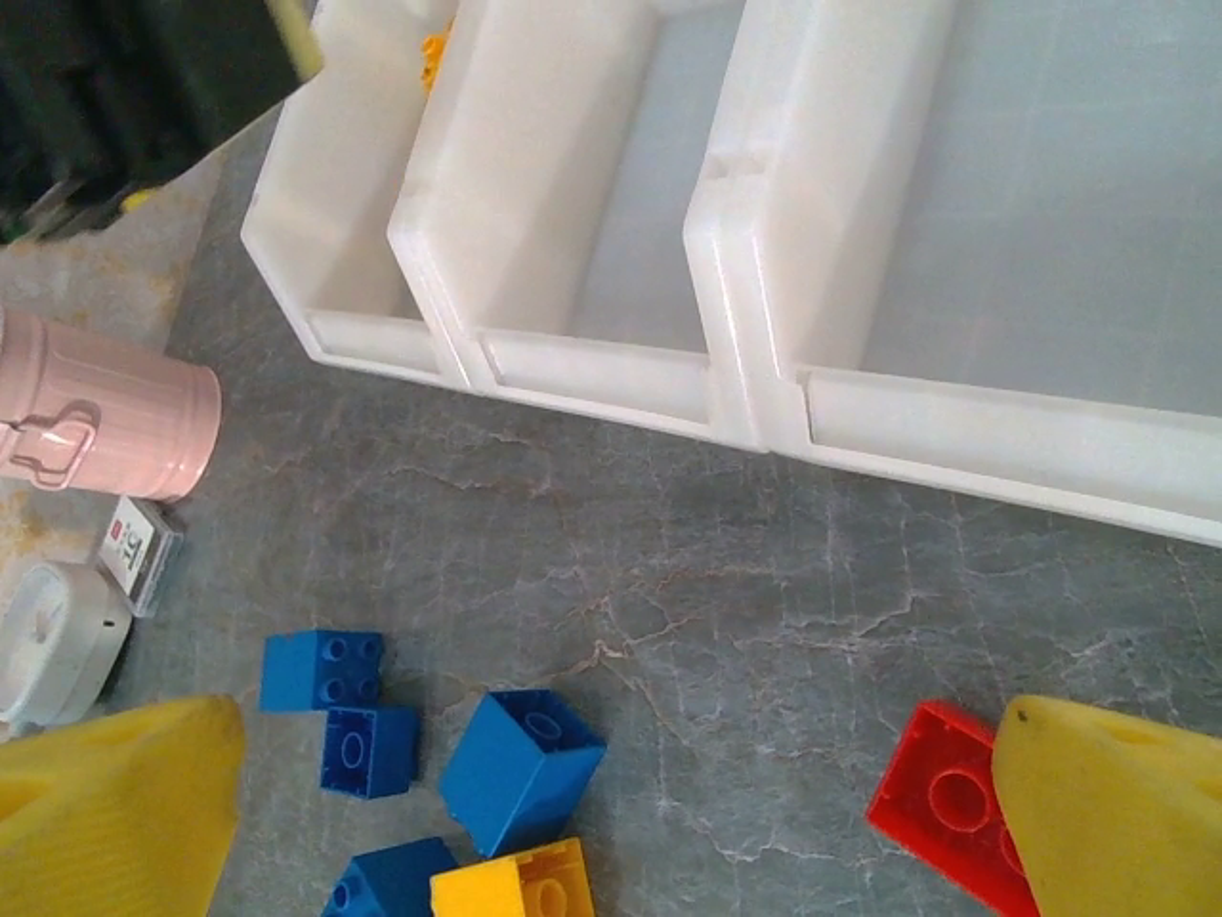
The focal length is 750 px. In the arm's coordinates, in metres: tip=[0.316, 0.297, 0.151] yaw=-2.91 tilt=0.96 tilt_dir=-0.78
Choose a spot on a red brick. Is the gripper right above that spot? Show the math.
Red brick: at (949, 799)
Spot straight below the gripper: (897, 714)
Error right in the image ~ 0.008 m
Error up in the image ~ -0.018 m
Image right, in the arm's axes = (cos(yaw), sin(yaw)) = (cos(-2.91), sin(-2.91)) = (-0.973, -0.230)
Image up, in the arm's axes = (-sin(yaw), cos(yaw)) = (0.230, -0.973)
Move = error right * image right + error up * image up = 0.008 * (-0.973, -0.230) + (-0.018) * (0.230, -0.973) = (-0.012, 0.016) m
New position = tip + move = (0.316, 0.297) + (-0.012, 0.016) = (0.304, 0.313) m
Length of the move = sqrt((-0.012)**2 + 0.016**2) = 0.02000 m
Lined up (within 0.02 m)? 0.02000 >= 0.02, so no
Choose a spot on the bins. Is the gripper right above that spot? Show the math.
Bins: at (592, 363)
Spot straight below the gripper: (897, 714)
Error right in the image ~ -0.073 m
Error up in the image ~ 0.101 m
Image right, in the arm's axes = (cos(yaw), sin(yaw)) = (cos(-2.91), sin(-2.91)) = (-0.973, -0.230)
Image up, in the arm's axes = (-sin(yaw), cos(yaw)) = (0.230, -0.973)
Move = error right * image right + error up * image up = -0.073 * (-0.973, -0.230) + 0.101 * (0.230, -0.973) = (0.094, -0.081) m
New position = tip + move = (0.316, 0.297) + (0.094, -0.081) = (0.410, 0.216) m
Length of the move = sqrt(0.094**2 + (-0.081)**2) = 0.124 m
Lined up (within 0.02 m)? 0.124 >= 0.02, so no
